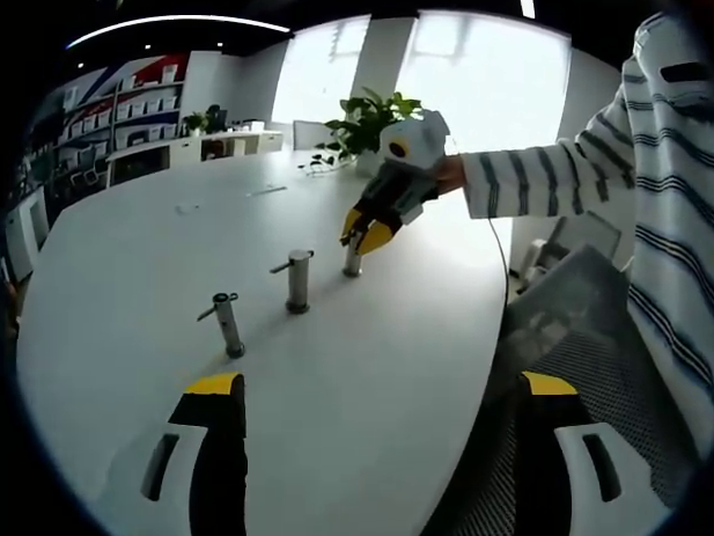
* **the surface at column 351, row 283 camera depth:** 12 in.
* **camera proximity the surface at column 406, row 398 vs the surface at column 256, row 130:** The surface at column 406, row 398.
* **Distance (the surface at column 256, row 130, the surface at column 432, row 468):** 161 in.
